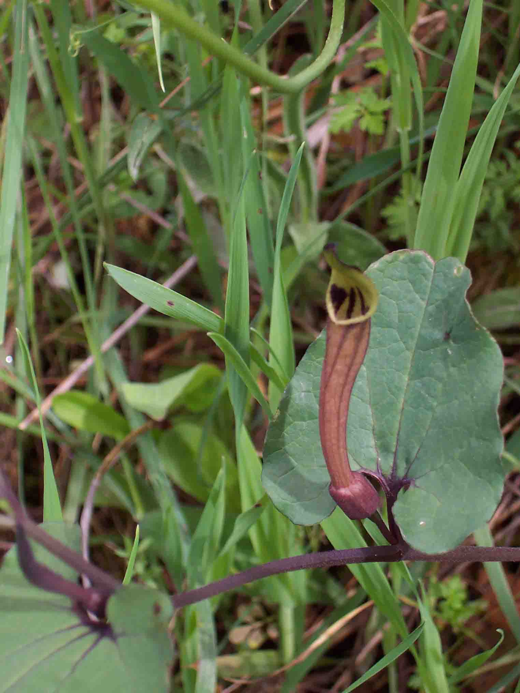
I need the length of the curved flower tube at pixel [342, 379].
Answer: around 3.9 cm
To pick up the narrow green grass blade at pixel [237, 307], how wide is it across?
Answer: around 0.4 cm
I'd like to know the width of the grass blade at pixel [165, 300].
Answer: around 0.4 cm
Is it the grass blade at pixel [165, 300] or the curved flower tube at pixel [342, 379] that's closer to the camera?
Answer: the curved flower tube
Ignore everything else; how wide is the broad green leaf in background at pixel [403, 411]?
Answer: around 3.6 cm
